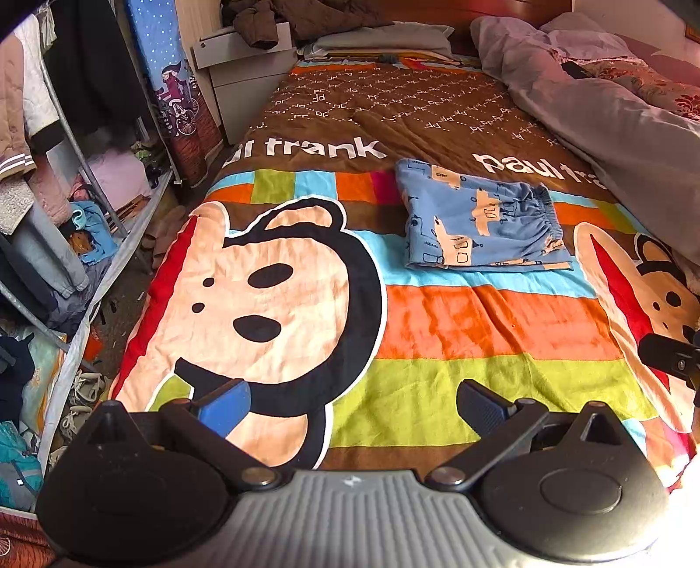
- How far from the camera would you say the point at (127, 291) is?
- 92 cm.
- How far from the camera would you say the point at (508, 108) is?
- 71 cm.
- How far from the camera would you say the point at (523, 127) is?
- 63 cm.
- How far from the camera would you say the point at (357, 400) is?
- 26 cm.
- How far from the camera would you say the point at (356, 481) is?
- 6 cm.
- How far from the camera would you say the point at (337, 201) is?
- 43 cm.
